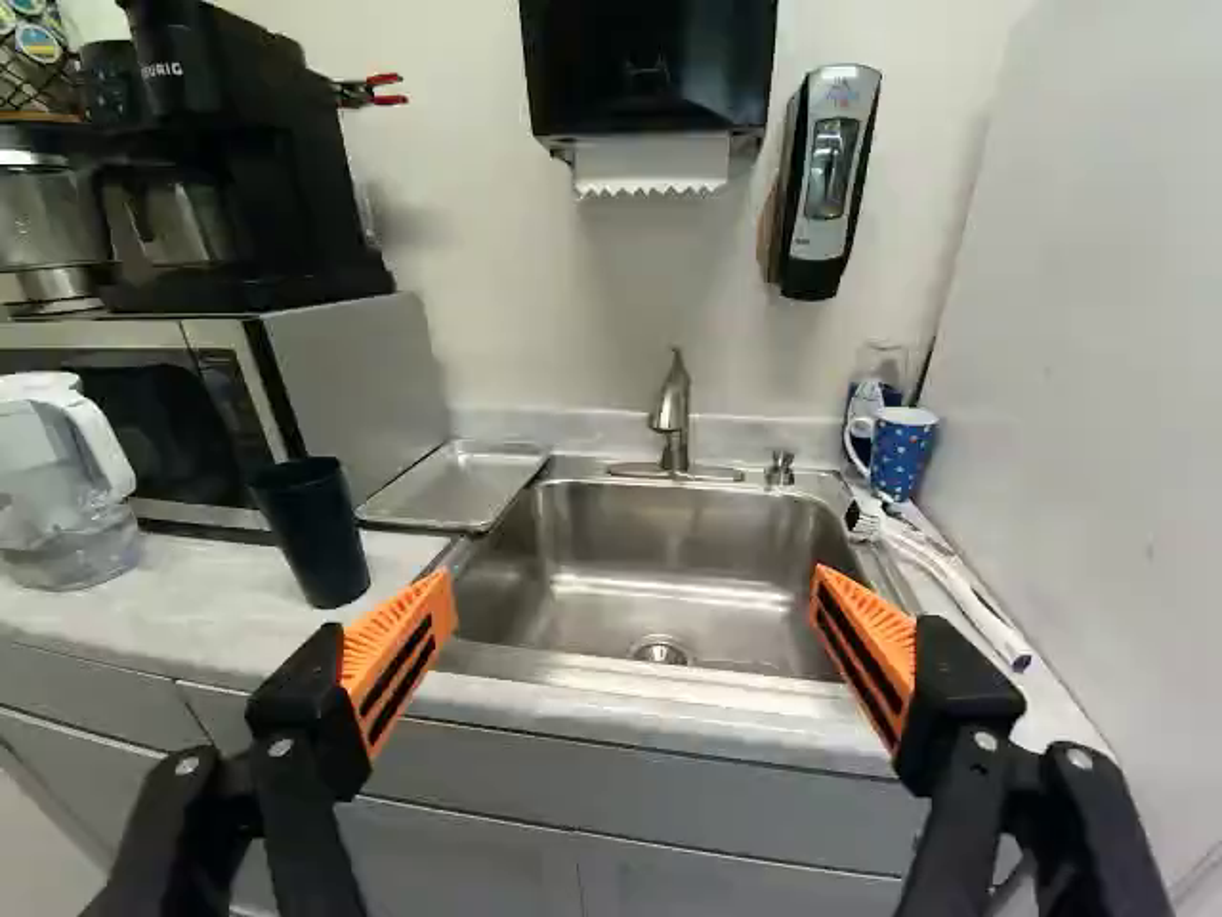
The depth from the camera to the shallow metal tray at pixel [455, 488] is 84 centimetres.
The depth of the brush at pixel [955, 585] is 55 centimetres.
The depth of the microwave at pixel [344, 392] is 67 centimetres.
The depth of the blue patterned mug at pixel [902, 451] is 72 centimetres.
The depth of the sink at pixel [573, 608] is 84 centimetres.
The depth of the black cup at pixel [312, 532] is 50 centimetres.
